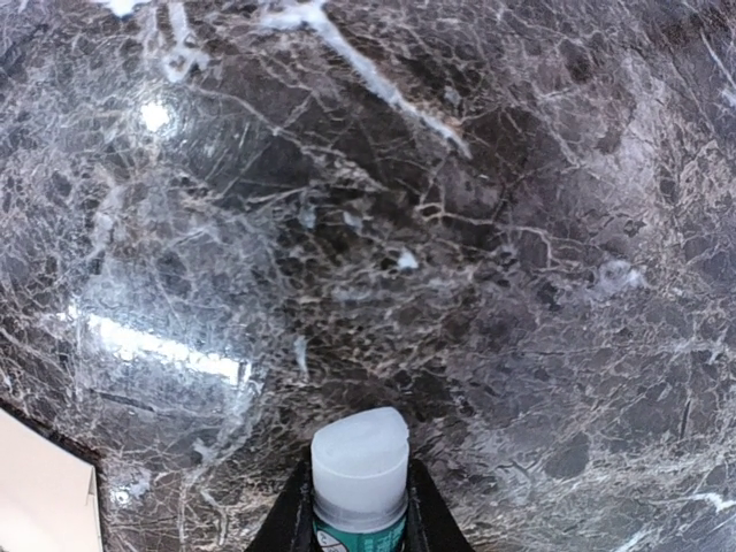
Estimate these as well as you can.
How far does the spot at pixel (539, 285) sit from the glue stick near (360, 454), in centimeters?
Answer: 5.4
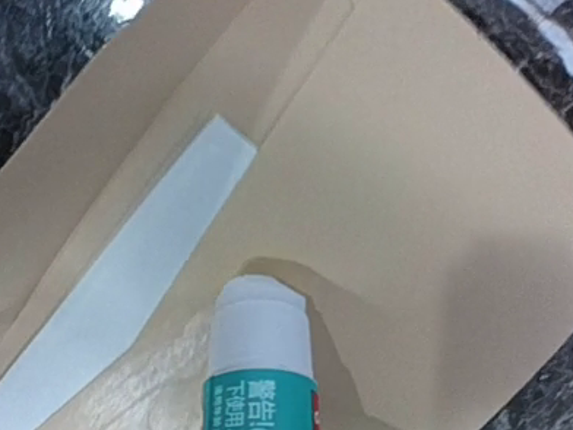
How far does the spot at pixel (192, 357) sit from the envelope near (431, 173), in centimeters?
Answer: 7.0
